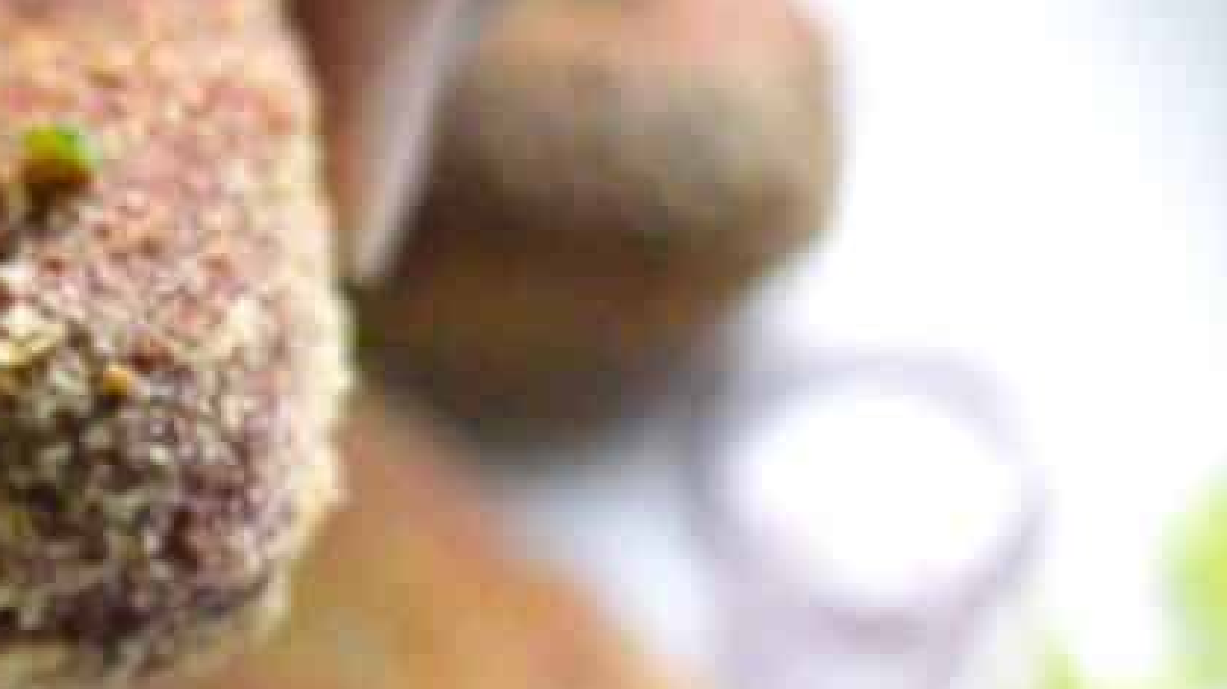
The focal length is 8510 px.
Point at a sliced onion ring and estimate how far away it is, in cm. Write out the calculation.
Position in the image: (860, 493)
Edges: (692, 460), (1037, 519)
Size in pixels = sqrt((1037 - 692)**2 + (519 - 460)**2) = 350 px
Physical size ~ 2.2 cm
Distance from the camera = focal length * physical size / size in pixels = 8510 * 2.2 / 350 = 53.5 cm
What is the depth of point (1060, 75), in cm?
57.0
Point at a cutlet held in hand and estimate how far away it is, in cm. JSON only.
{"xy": [13, 225], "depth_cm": 41.5}
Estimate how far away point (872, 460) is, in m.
0.540
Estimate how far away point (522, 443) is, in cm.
54.4
